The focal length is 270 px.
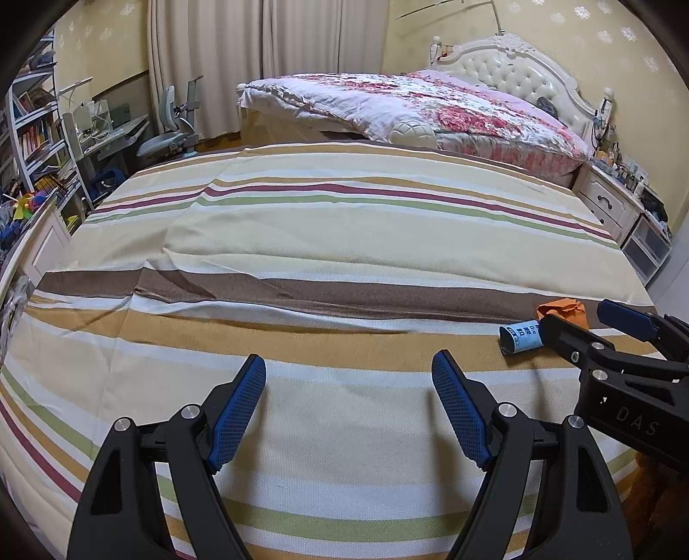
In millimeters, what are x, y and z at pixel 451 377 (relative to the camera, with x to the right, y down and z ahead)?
(41, 35, 95)

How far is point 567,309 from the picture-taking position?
12.9 cm

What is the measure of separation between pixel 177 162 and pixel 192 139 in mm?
1828

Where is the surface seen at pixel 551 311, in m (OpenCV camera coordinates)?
(0.130, 0.014, 0.132)

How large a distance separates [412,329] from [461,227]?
0.12m

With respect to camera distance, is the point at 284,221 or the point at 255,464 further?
the point at 284,221

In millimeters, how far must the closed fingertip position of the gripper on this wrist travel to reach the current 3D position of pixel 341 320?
24

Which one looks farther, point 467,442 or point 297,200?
point 297,200

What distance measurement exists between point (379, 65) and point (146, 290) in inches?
133.99

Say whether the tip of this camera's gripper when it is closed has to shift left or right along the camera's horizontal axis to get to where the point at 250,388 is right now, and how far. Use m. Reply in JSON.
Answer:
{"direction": "left", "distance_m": 0.040}

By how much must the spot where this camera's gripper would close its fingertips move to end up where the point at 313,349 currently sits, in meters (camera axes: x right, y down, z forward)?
(-0.018, -0.003, 0.005)

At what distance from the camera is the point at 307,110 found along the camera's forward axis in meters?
0.67

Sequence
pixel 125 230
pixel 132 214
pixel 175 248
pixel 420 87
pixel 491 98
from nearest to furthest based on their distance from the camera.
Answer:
pixel 175 248 < pixel 125 230 < pixel 132 214 < pixel 420 87 < pixel 491 98

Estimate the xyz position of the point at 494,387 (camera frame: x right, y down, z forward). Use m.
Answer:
(0.080, 0.054, 0.122)

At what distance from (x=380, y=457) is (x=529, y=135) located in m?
1.10

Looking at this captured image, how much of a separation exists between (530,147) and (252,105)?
1468 millimetres

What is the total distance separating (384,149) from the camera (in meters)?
0.32

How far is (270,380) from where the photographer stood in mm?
123

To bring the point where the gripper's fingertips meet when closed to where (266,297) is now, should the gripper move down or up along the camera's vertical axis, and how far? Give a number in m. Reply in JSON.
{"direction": "up", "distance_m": 0.030}

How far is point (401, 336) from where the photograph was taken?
0.14 m

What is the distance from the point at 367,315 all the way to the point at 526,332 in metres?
0.10

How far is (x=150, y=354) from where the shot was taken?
12.3cm

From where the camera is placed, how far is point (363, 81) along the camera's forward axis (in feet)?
3.13

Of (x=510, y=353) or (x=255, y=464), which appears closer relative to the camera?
(x=255, y=464)

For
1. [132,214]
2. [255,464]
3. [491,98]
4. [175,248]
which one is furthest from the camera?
[491,98]

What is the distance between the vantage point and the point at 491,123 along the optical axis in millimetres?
605

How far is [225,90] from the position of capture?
1754mm
